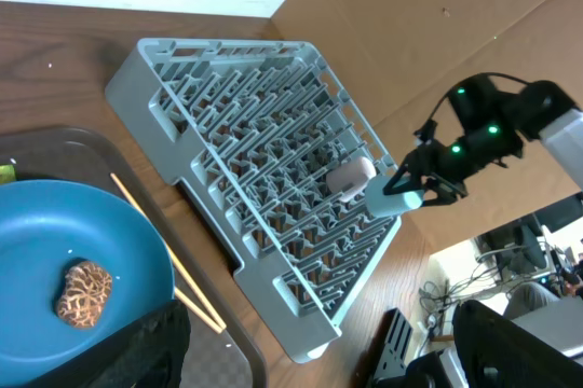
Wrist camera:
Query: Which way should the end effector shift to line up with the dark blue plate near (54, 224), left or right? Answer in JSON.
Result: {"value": "left"}
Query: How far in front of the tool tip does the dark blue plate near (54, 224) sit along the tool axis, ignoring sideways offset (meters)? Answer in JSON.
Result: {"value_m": 0.231}
